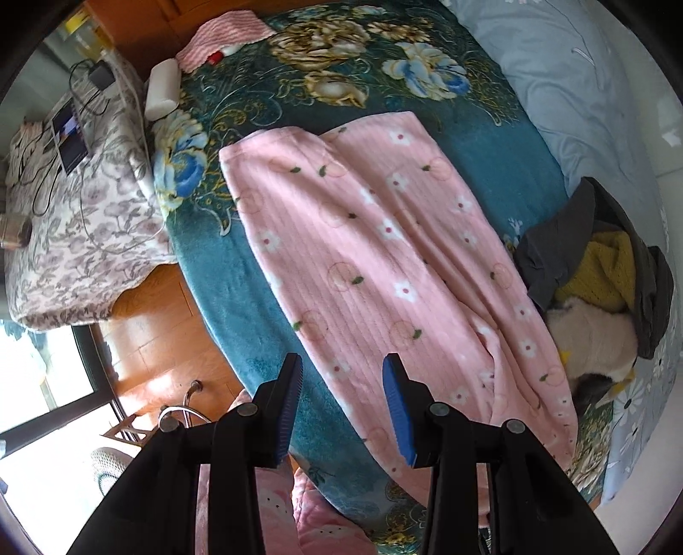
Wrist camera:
If I'm looking through this camera, how far away is point (x=501, y=283)? Answer in a sentence.
Answer: The estimated depth of point (x=501, y=283) from the camera is 35.2 centimetres.
In this picture, how far from the camera is point (x=500, y=376)? Answer in a sentence.
Answer: Point (x=500, y=376) appears at a camera distance of 31.8 centimetres.
Which would the camera see as farther away: point (x=128, y=402) or point (x=563, y=276)? Answer in a sentence.
Answer: Of point (x=128, y=402) and point (x=563, y=276), the one with the larger depth is point (x=128, y=402).
